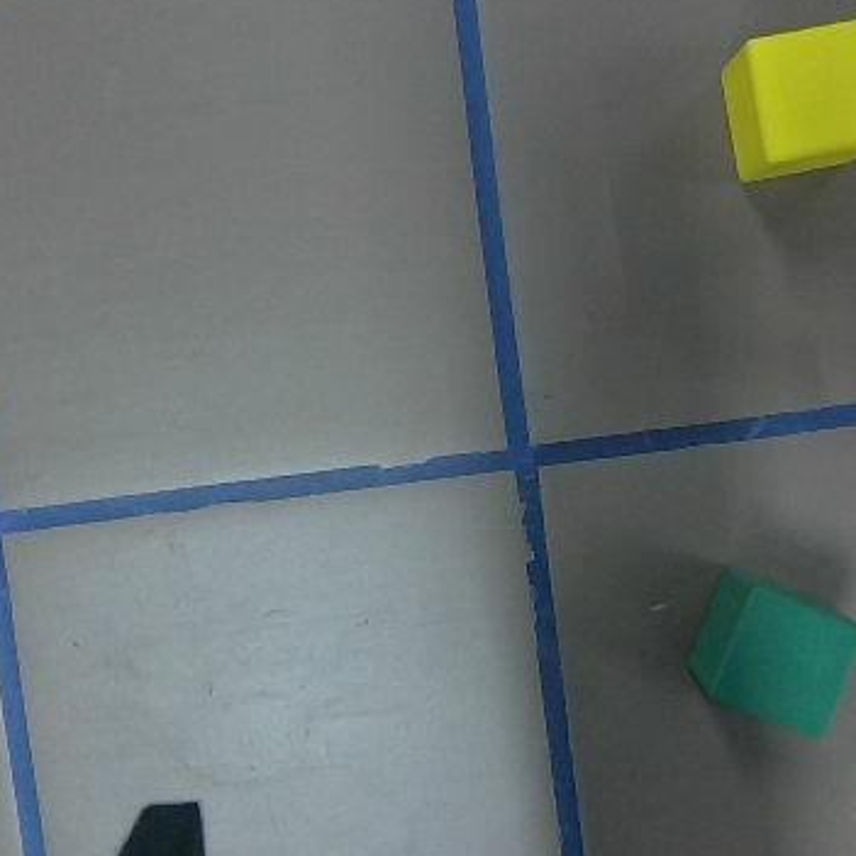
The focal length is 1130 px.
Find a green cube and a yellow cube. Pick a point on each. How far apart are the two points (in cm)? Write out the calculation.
Green cube: pixel (774, 654), depth ≈ 45.3 cm
Yellow cube: pixel (801, 89), depth ≈ 44.5 cm
Difference across the image ≈ 22.4 cm
Depth difference = 45.3 - 44.5 = 0.8 cm
Straight-line distance = √(difference across the image² + depth difference²) = √(22.4² + 0.8²) = 22.4 cm
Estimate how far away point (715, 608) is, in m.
0.490
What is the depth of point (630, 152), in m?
0.495
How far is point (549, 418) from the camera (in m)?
0.500
